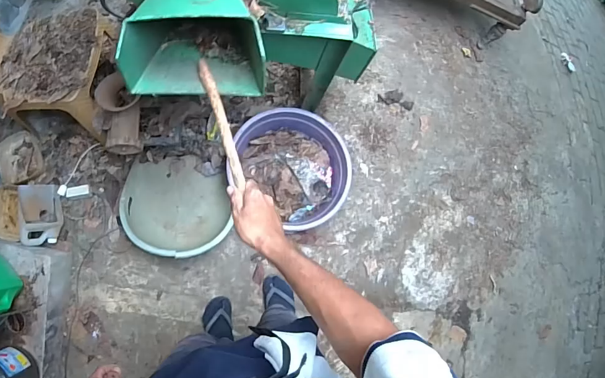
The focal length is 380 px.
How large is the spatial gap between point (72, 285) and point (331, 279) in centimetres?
129.1

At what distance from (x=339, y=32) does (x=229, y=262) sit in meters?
0.947

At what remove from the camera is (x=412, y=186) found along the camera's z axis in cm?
162.1

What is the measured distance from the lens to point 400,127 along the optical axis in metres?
1.672

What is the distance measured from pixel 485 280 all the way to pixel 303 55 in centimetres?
129.7

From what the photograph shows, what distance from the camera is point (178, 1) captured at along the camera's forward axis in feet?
1.935

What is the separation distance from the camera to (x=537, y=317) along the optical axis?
1.664 meters

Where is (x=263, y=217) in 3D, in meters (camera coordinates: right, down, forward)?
(-0.060, 0.044, 0.580)

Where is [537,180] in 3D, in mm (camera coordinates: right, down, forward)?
(1345, -115, 1858)

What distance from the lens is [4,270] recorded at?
1.025 meters

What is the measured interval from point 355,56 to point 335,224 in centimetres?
74.9

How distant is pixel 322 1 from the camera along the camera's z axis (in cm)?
78.6

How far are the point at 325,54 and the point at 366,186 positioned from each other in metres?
0.705

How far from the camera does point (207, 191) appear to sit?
1458mm

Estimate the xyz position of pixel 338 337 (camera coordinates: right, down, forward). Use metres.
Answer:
(0.051, 0.185, 0.457)

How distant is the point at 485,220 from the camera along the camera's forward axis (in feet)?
5.545

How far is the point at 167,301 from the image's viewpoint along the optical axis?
1.378 meters

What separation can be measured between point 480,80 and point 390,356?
188.6 centimetres
